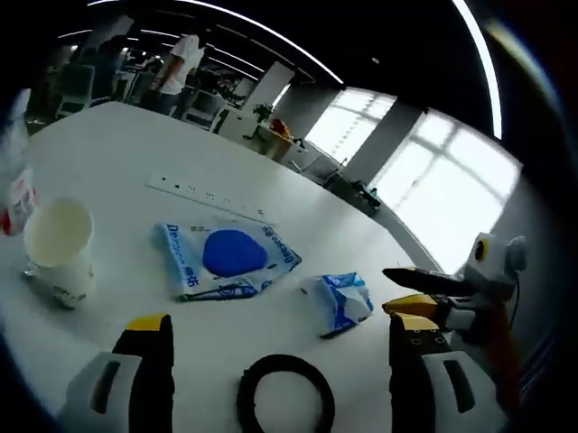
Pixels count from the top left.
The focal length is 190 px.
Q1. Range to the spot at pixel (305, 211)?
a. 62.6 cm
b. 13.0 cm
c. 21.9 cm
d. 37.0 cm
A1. a

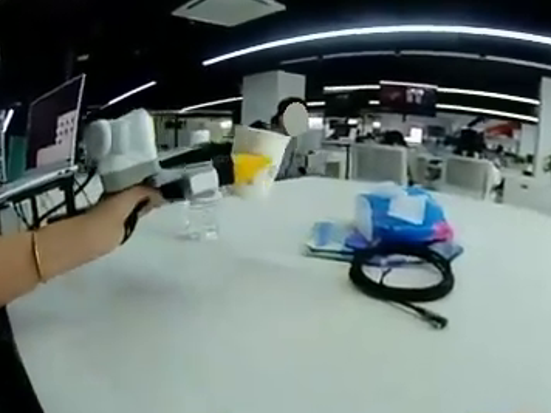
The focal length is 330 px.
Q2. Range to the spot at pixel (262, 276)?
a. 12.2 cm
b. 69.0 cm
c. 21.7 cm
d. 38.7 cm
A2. d

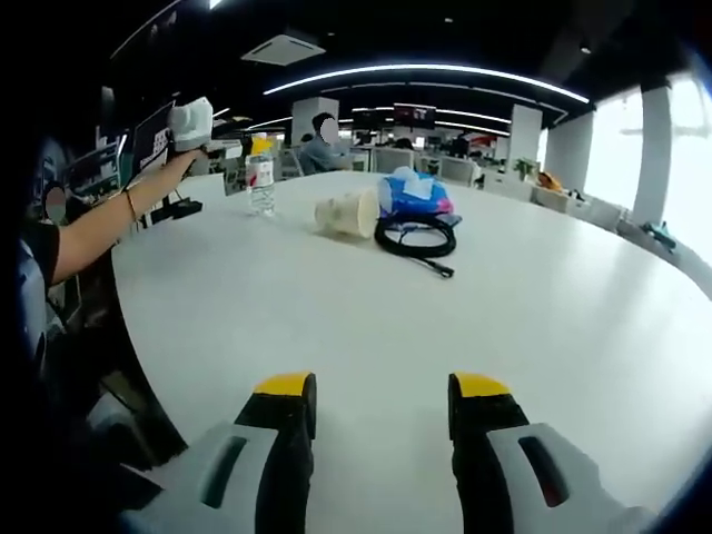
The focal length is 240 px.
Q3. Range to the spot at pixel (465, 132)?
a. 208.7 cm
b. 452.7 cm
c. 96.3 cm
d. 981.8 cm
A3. b

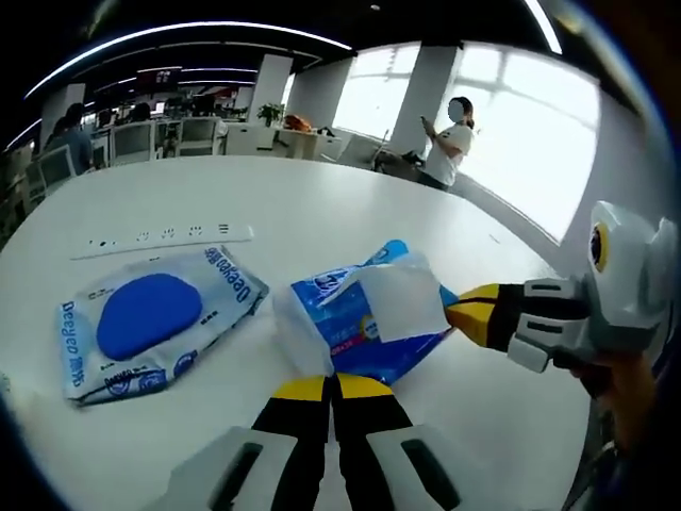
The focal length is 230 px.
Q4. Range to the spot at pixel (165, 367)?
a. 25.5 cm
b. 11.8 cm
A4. b

